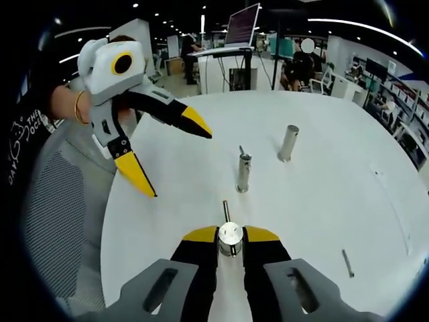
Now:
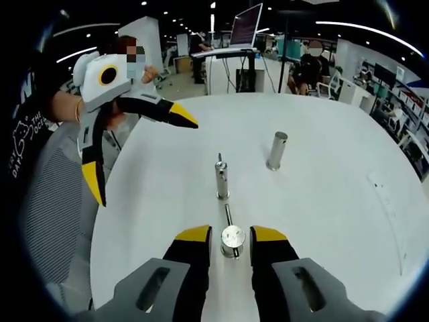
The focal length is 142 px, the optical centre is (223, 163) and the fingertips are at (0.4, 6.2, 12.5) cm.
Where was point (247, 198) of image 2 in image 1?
[264, 189]
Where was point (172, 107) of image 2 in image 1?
[185, 110]
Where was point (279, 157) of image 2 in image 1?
[290, 149]
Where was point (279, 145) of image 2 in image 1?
[291, 138]
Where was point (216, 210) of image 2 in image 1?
[237, 203]
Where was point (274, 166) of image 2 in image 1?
[285, 158]
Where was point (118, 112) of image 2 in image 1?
[125, 108]
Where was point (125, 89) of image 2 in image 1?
[138, 81]
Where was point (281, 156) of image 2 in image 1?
[292, 149]
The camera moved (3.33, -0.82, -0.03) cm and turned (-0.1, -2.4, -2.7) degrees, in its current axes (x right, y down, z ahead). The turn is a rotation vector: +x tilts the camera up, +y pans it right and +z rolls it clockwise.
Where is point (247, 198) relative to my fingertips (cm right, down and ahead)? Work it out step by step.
In image 1: (264, 189)
Lens distortion: too large to triangulate
Depth ≈ 19.8 cm
Right of the camera = (x - centre x) * depth / focal length = (247 - 223) * 19.8 / 142 = 3.3 cm
Down from the camera = (y - centre y) * depth / focal length = (198 - 163) * 19.8 / 142 = 4.9 cm
Offset = (right, down, depth) - fingertips = (3.3, 4.9, 19.8) - (0.4, 6.2, 12.5) = (2.9, -1.3, 7.3) cm
Between the fingers? no
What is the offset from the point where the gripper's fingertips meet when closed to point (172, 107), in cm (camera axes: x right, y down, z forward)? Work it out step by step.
In image 1: (185, 110)
Lens distortion: too large to triangulate
Depth ≈ 17.9 cm
Right of the camera ≈ -7.2 cm
Down from the camera ≈ -7.8 cm
Offset = (right, down, depth) - fingertips = (-7.2, -7.8, 17.9) - (0.4, 6.2, 12.5) = (-7.6, -14.0, 5.4) cm
Between the fingers? no
